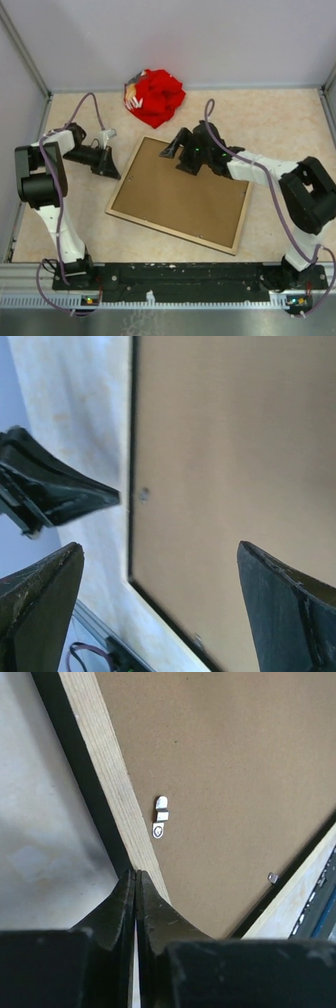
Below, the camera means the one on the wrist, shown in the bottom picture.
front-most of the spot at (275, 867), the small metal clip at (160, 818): the small metal clip at (160, 818)
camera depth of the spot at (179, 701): 160 millimetres
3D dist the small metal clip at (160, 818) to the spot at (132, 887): 57 millimetres
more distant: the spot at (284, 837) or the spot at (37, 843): the spot at (284, 837)
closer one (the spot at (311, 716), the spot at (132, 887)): the spot at (132, 887)
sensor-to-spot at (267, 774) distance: 242 millimetres
